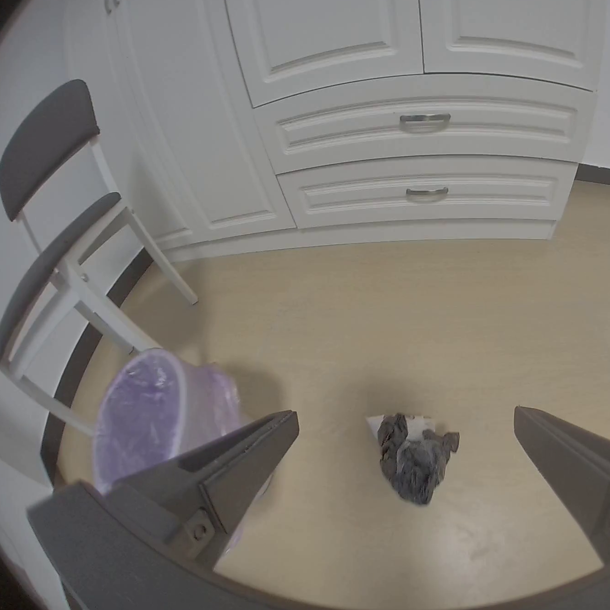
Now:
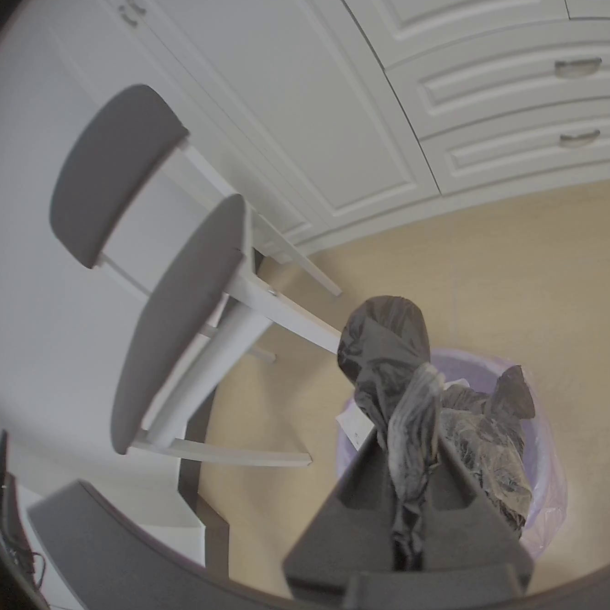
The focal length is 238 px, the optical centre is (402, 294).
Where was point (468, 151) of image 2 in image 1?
[319, 192]
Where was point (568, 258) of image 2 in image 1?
[383, 306]
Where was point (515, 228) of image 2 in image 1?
[351, 271]
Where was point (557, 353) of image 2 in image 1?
[333, 395]
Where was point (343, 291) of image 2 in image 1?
[198, 300]
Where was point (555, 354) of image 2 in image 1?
[331, 397]
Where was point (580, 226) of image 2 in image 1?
[410, 279]
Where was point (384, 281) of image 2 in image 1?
[230, 299]
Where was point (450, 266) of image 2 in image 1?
[282, 296]
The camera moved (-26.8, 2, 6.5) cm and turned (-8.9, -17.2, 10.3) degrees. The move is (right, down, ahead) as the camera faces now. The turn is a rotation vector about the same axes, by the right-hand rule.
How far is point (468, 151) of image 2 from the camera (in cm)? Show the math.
In image 1: (319, 192)
Lens distortion: too large to triangulate
Depth by eye ≈ 53.5 cm
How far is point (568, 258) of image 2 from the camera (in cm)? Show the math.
In image 1: (383, 306)
Lens distortion: too large to triangulate
Depth by eye ≈ 48.5 cm
